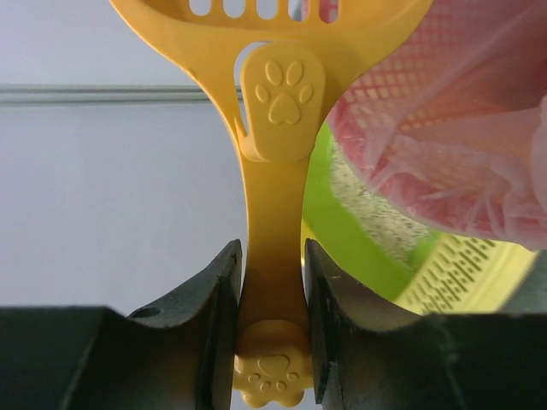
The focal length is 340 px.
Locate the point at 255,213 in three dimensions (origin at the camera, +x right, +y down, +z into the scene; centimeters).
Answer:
(-0.8, 0.3, 10.9)

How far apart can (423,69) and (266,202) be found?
0.667ft

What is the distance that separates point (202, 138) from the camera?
0.76 m

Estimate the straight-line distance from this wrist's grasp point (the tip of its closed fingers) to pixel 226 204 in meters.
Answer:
0.58

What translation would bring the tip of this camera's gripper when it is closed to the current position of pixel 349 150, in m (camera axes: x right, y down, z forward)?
(0.048, -0.055, 0.064)

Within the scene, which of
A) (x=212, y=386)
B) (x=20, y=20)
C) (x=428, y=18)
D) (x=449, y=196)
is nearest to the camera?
(x=212, y=386)

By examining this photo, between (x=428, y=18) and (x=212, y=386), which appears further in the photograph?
(x=428, y=18)

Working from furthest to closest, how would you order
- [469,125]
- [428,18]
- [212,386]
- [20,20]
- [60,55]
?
[60,55] → [20,20] → [428,18] → [469,125] → [212,386]

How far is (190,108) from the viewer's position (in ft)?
2.54

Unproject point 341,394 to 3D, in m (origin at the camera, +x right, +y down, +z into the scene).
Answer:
(0.014, 0.041, 0.072)

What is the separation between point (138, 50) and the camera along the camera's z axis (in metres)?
0.64

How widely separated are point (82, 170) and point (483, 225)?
677 mm

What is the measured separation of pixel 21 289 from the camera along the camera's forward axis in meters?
0.53

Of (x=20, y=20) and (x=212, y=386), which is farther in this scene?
(x=20, y=20)

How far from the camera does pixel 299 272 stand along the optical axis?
0.383 feet

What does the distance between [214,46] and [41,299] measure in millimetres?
603

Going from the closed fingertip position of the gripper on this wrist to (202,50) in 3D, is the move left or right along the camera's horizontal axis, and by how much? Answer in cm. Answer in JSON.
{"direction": "left", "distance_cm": 1.9}

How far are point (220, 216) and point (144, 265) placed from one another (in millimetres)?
178

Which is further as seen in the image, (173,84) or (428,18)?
(173,84)

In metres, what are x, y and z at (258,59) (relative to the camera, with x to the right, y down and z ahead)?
(-0.005, -0.038, 0.086)

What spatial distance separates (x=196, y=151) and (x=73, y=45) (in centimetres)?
28.8

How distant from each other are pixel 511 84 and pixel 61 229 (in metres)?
0.66

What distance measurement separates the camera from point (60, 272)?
1.828 feet

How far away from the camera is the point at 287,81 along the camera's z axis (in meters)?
0.09

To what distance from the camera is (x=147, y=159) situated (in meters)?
0.69

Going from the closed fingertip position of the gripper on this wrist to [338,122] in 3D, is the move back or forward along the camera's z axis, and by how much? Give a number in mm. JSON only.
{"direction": "forward", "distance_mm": 69}

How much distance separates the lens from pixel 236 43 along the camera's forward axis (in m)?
0.09
